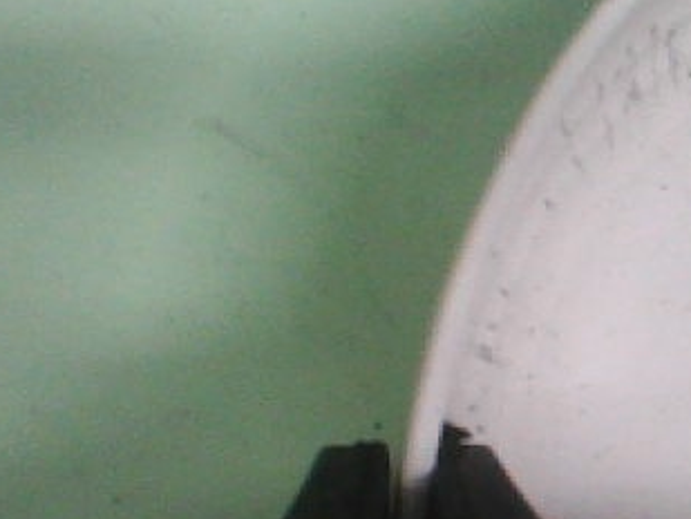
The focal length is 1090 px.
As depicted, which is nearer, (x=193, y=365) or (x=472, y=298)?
(x=472, y=298)

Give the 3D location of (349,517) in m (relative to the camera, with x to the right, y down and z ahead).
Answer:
(0.000, 0.024, 0.101)

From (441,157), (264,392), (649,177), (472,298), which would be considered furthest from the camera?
(441,157)

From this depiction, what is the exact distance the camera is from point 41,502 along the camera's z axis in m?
0.164

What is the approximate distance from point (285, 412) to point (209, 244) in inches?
1.19

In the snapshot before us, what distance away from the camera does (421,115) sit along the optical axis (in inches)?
7.93

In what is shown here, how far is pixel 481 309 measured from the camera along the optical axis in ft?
0.457

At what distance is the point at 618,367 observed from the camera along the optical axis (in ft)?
0.509

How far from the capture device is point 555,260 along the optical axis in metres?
0.149

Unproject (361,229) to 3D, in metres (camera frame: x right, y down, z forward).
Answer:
(0.003, -0.005, 0.192)

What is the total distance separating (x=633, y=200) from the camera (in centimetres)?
15.7

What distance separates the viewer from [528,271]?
14.7 centimetres

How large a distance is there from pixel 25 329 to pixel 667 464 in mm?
98

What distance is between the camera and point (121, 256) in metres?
0.176

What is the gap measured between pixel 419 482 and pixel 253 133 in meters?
0.089

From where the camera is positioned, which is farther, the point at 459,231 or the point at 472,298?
the point at 459,231

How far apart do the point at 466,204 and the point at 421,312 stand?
2.3 cm

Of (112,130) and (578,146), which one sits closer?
(578,146)

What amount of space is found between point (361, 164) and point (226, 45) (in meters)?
0.031

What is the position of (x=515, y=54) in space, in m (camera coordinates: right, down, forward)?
(0.033, -0.040, 0.212)

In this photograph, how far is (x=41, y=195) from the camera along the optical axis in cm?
17.4

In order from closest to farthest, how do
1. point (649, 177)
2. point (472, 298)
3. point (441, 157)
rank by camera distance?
point (472, 298) < point (649, 177) < point (441, 157)

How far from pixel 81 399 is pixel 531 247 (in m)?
0.073
